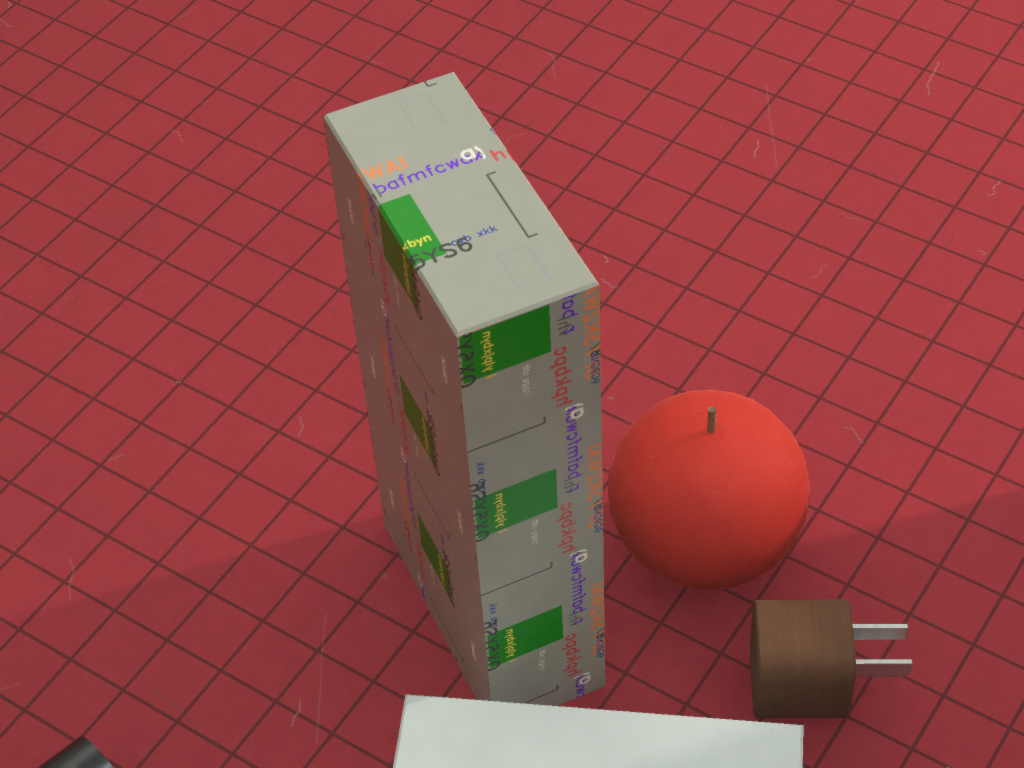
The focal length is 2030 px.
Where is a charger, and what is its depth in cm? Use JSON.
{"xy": [812, 657], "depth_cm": 59.9}
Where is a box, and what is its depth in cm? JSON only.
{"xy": [477, 388], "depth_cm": 50.2}
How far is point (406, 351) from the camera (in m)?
0.545
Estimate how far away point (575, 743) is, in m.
0.583
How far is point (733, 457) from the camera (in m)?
0.617
